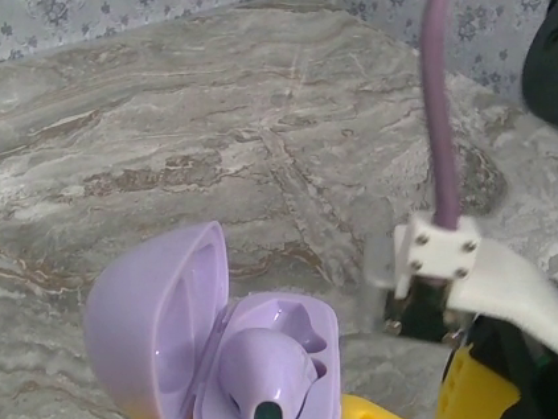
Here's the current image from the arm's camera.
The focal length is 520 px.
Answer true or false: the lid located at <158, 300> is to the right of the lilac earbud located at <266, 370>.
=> False
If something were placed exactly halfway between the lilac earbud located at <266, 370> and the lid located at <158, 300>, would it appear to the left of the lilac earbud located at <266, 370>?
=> Yes
